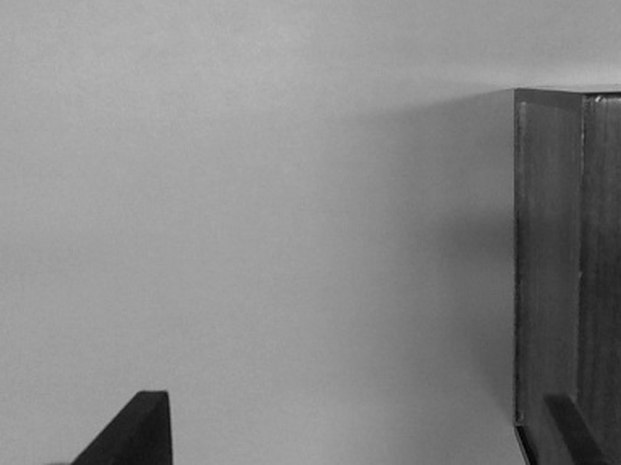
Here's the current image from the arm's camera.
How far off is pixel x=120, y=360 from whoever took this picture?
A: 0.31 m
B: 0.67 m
B
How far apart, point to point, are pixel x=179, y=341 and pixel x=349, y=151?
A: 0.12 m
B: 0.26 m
B
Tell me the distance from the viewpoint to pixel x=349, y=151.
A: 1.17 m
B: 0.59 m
B
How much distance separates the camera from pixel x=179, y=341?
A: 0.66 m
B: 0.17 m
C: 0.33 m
A
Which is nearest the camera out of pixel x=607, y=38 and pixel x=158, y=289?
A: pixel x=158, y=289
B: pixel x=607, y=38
B
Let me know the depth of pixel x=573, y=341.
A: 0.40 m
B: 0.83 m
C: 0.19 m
A
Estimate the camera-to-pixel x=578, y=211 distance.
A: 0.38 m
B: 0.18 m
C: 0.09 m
A
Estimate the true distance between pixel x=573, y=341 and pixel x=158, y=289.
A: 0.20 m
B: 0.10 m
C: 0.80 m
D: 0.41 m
D
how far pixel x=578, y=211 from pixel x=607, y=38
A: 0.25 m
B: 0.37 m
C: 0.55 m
A
